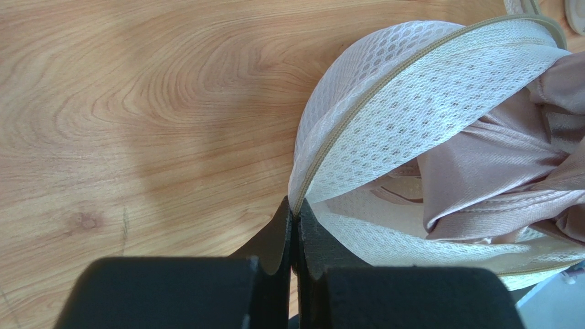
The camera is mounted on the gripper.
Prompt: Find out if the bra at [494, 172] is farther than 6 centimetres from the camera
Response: yep

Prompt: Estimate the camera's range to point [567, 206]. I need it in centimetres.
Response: 11.8

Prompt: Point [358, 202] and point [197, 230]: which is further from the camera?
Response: point [197, 230]

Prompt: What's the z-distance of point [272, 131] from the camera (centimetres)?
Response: 18.5

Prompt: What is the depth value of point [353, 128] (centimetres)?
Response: 11.3

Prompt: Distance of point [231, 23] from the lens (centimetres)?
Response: 16.4

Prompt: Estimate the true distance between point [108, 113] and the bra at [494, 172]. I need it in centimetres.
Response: 17.7

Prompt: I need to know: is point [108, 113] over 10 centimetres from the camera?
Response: yep

